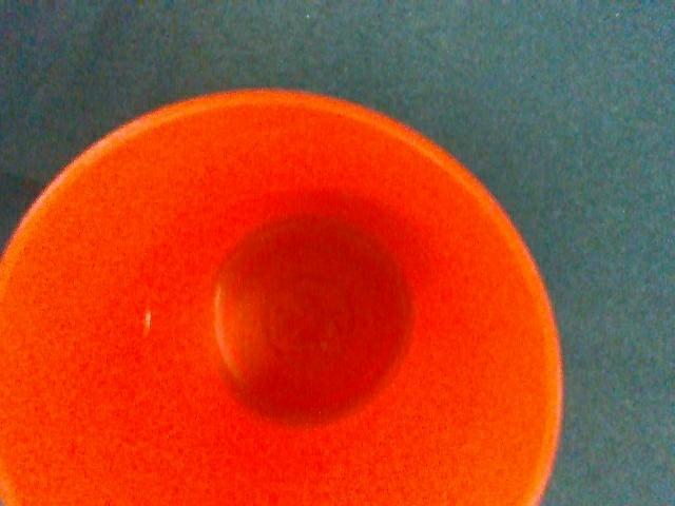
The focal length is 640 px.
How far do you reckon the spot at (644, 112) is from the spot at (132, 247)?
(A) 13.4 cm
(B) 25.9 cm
(A) 13.4 cm
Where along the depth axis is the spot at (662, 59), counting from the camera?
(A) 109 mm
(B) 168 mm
(B) 168 mm
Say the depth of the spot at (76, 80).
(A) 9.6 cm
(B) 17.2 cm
(B) 17.2 cm
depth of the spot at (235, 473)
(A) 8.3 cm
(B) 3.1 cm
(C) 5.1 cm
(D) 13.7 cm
(D) 13.7 cm
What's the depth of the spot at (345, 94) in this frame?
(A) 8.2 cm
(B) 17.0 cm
(B) 17.0 cm
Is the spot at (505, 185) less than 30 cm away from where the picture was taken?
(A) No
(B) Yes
(B) Yes
